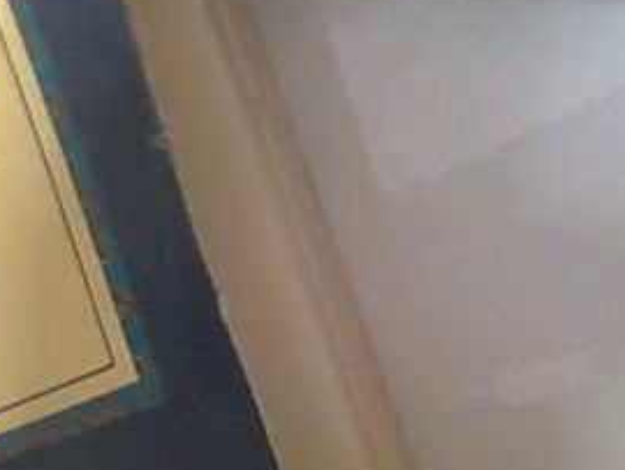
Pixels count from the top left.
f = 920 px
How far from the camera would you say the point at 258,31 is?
4.1 in

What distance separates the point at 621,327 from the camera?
3.5 in

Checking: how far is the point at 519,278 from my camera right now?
3.7 in

